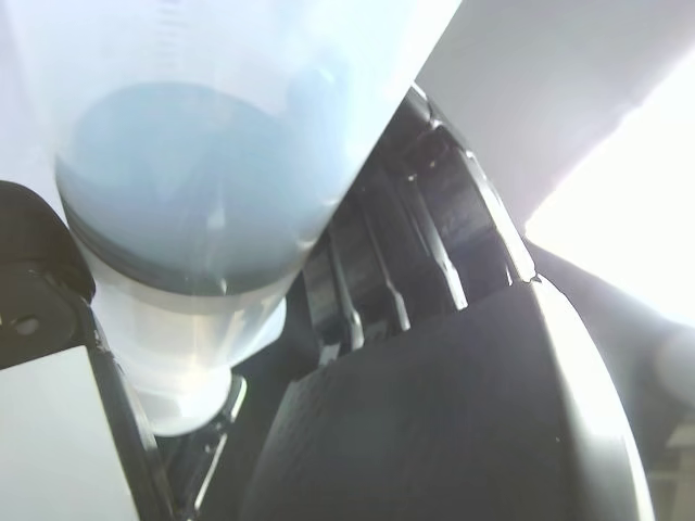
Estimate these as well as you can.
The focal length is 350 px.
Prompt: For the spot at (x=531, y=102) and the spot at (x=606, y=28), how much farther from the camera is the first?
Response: 7.0 centimeters.

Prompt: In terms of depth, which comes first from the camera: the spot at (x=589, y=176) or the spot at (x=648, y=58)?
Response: The spot at (x=648, y=58).

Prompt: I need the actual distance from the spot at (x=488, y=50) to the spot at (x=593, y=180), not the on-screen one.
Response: 22.4 centimeters.

